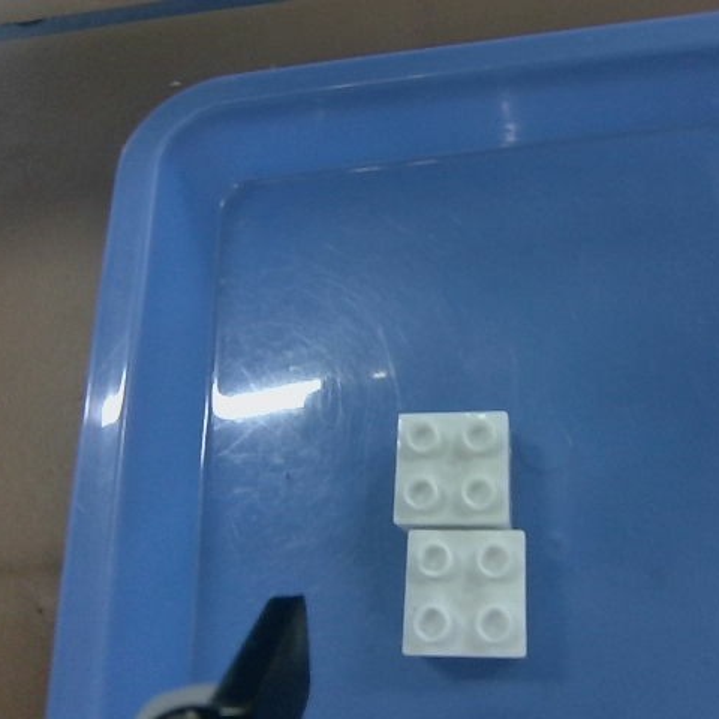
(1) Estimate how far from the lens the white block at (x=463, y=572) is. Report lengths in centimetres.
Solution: 18.5
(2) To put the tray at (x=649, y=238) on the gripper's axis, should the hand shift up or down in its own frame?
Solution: up
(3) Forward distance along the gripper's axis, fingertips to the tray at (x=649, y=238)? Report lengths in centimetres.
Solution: 8.8
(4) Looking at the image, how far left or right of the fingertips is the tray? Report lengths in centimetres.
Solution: right by 5.1
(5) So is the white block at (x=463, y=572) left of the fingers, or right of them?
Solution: left
